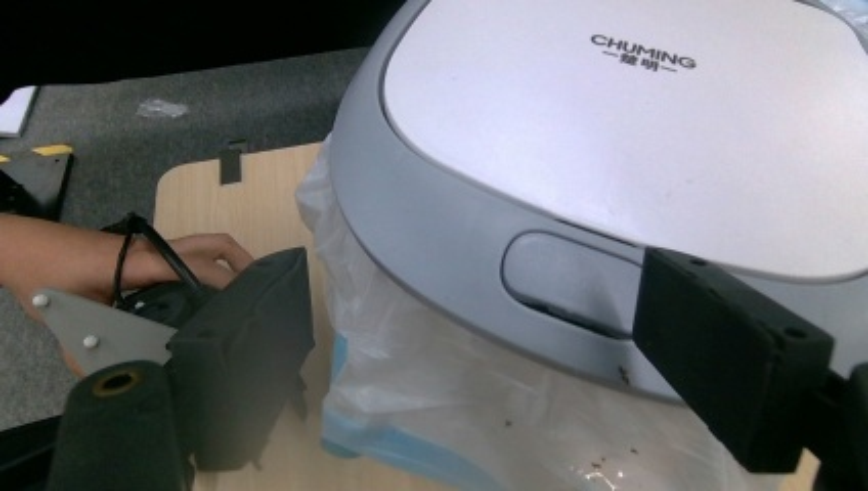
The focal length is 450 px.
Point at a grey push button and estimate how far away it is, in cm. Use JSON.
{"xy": [572, 281], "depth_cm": 11.5}
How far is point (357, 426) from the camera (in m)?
0.176
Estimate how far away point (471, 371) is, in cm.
14.1
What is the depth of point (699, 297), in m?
0.075
